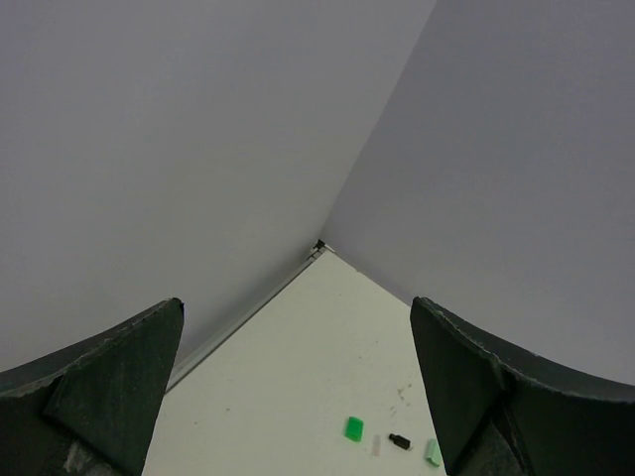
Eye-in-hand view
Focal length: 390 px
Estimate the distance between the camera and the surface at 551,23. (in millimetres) 595 mm
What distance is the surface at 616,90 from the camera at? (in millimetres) 591 mm
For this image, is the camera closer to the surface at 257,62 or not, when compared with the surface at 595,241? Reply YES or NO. YES
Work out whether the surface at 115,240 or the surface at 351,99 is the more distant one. The surface at 351,99
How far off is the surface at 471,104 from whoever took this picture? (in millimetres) 695 mm
